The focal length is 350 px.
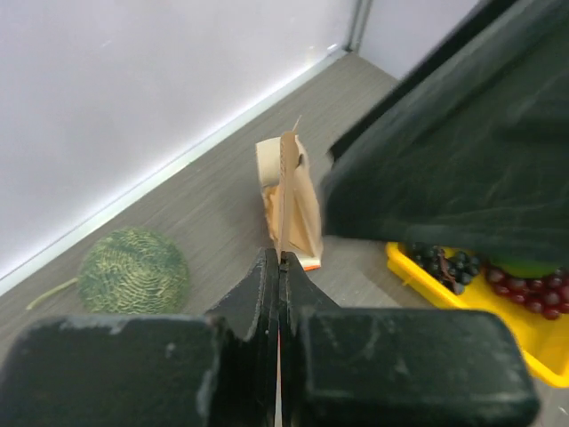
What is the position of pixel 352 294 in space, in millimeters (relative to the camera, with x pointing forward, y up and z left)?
(478, -109, -92)

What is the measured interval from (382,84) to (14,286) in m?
0.70

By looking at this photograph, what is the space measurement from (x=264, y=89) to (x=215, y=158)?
0.18 m

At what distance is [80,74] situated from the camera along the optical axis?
0.38 metres

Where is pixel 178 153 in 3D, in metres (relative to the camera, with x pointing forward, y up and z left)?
(0.577, 0.102, 0.177)

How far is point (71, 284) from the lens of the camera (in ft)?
1.50

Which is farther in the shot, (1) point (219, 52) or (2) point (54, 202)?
(1) point (219, 52)

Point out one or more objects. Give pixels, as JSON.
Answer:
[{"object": "coffee filter", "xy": [284, 178]}]

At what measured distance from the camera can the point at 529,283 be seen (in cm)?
45.5

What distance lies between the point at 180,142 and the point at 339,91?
322 millimetres

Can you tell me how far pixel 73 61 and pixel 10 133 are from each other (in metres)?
0.10

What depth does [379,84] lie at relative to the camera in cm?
70.0

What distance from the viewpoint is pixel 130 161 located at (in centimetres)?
51.4

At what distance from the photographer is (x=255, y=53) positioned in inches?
22.57

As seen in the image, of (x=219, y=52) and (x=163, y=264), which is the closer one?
(x=163, y=264)

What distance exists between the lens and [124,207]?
52.6 centimetres

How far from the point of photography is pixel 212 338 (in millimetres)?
33
